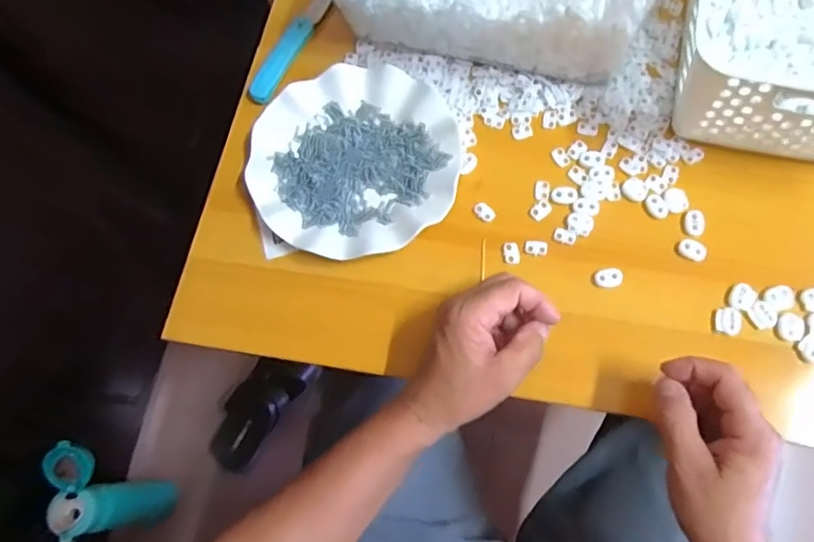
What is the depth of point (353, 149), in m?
0.475
